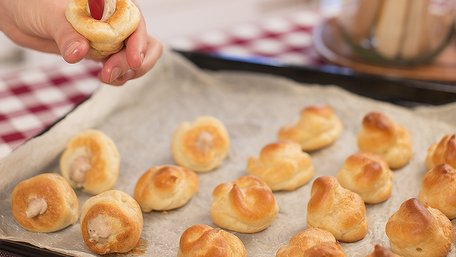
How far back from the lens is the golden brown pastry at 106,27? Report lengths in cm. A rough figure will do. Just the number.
53
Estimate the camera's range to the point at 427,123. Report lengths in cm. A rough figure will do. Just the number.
66
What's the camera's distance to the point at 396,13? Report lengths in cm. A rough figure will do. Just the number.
70
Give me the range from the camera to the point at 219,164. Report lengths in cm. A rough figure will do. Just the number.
63
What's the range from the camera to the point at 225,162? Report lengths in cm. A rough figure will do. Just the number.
64
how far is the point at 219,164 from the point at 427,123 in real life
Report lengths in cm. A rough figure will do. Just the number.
19
